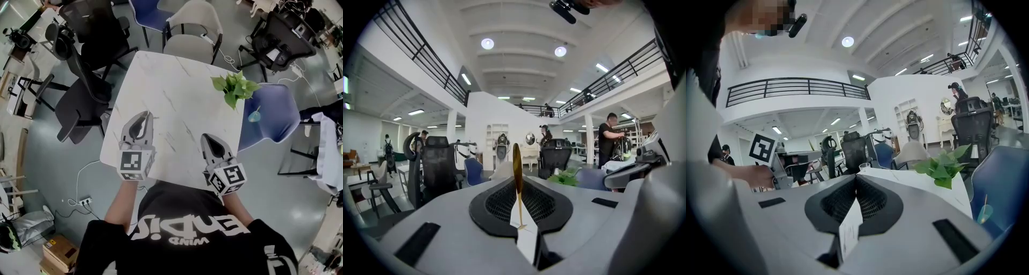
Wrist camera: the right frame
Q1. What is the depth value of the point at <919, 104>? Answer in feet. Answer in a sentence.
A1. Its depth is about 7.6 feet.

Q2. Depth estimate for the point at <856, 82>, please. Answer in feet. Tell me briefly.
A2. Looks like 16.5 feet.

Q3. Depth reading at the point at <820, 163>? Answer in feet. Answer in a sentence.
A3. The point at <820, 163> sits about 5.5 feet away.

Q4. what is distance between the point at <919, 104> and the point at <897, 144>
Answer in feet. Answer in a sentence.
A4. I get 5.4 feet.

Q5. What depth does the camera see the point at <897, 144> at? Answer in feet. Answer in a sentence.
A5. The camera is 9.2 feet from the point at <897, 144>.

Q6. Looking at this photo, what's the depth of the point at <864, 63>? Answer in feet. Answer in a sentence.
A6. It's roughly 14.0 feet from the lens.

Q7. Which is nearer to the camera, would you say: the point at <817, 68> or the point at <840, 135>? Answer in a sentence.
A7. The point at <817, 68> is the nearer one.

